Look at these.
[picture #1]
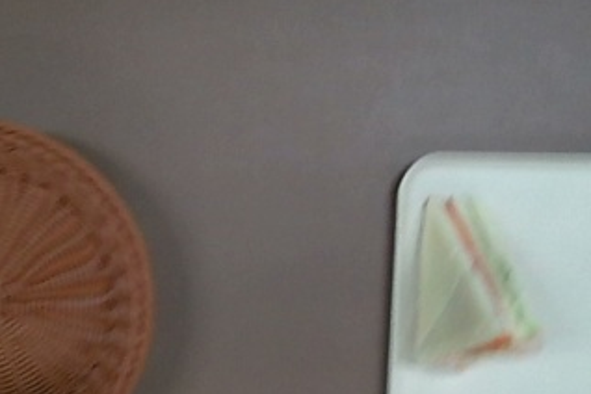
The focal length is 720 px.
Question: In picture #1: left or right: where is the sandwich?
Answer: right

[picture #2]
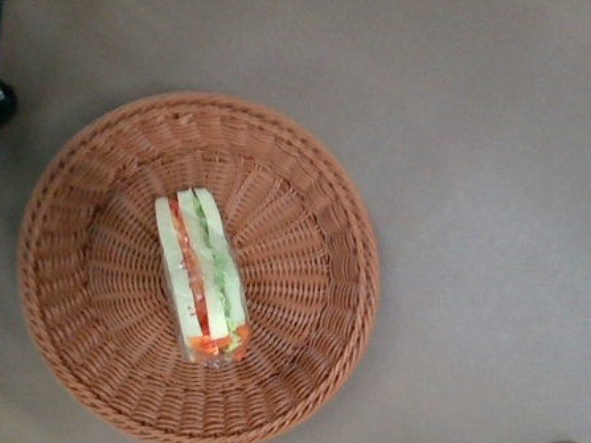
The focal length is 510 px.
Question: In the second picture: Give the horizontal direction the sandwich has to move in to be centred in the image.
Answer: right

